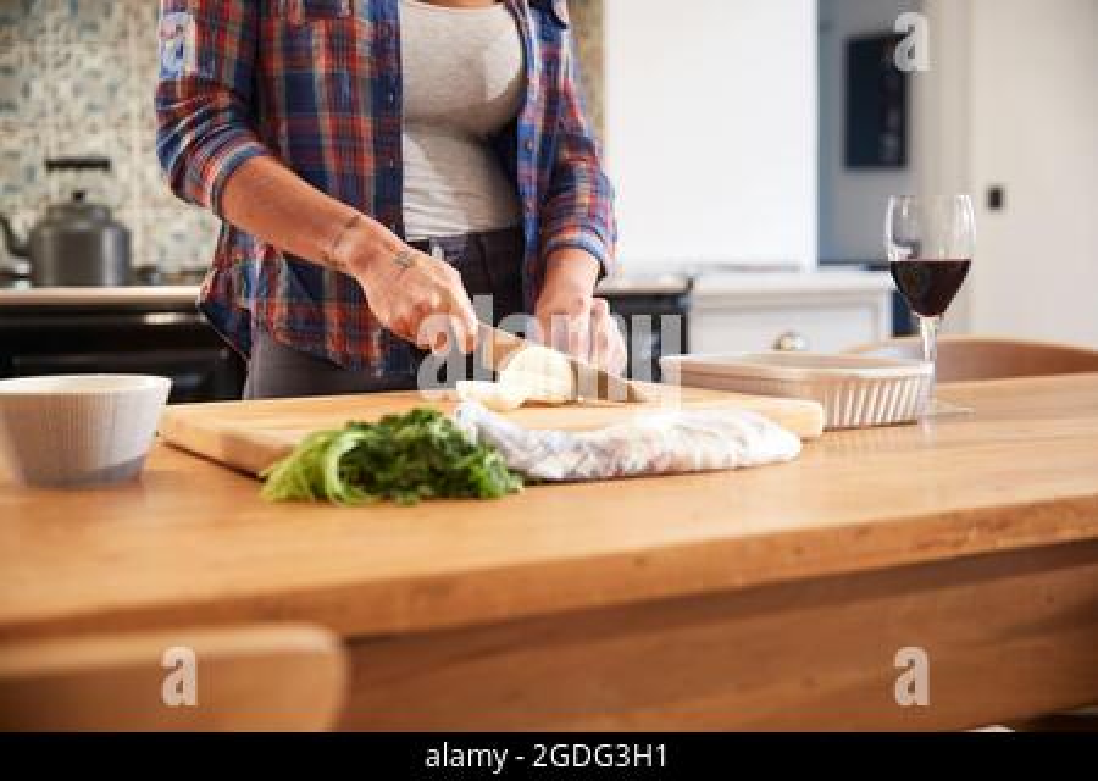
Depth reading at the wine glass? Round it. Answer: It's roughly 2.1 m from the lens.
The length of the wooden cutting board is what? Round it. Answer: I'd say 0.6 m.
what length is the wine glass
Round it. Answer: 0.2 m, roughly.
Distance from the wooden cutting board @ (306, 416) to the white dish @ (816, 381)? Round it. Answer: Best guess: 0.5 m.
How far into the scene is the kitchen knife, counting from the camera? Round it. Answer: It's roughly 2.1 m from the lens.
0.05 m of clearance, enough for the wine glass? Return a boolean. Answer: False
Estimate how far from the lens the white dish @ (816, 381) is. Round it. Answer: Depth: 2.1 m.
